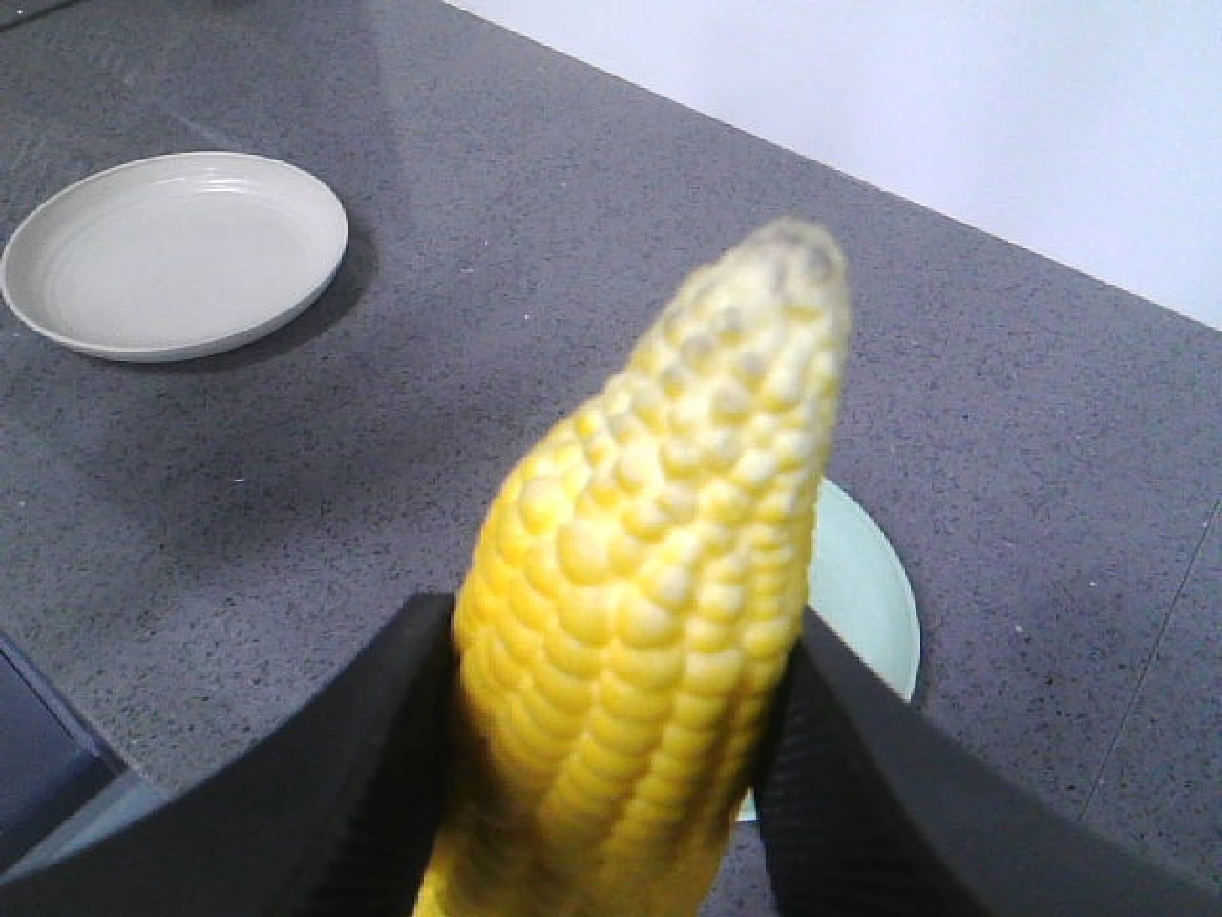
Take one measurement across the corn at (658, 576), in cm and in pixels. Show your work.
Actual span ≈ 3.6 cm
Opposite edges: (478, 547), (804, 600)
Apparent span = √((804 − 478)² + (600 − 547)²) = 330 px
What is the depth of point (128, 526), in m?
0.466
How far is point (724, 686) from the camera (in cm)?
9.7
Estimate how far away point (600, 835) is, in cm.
10.2
